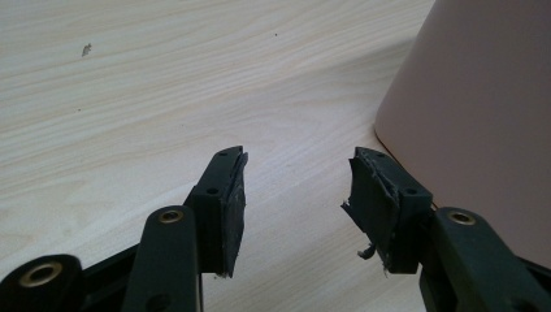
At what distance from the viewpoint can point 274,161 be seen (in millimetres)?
185

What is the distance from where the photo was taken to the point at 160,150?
7.21 inches

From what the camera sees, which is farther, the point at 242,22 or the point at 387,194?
the point at 242,22

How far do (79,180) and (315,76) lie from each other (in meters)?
0.182

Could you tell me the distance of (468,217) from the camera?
0.066m

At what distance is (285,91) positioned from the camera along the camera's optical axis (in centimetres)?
22.0

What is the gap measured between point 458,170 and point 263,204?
0.108 metres

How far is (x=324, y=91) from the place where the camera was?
0.223m

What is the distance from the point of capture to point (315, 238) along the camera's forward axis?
16.0cm

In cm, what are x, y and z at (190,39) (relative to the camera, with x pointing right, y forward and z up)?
(-7.4, 24.4, 10.1)

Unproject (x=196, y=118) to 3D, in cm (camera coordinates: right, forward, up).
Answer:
(-5.5, 19.9, 2.6)

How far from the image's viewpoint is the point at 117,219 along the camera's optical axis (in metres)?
0.157

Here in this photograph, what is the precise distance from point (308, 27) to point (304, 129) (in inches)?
4.82

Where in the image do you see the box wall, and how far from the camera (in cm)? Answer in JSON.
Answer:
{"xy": [480, 111], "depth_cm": 12.7}

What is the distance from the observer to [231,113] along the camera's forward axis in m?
0.203

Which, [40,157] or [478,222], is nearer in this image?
[478,222]

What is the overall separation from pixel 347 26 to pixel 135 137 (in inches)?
8.52
